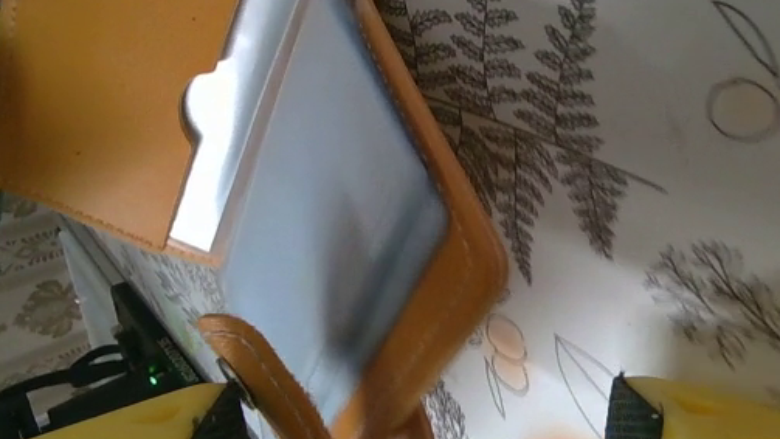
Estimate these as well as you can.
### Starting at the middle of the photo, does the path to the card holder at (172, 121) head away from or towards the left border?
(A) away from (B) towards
B

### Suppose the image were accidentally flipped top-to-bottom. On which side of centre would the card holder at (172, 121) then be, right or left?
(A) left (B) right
A

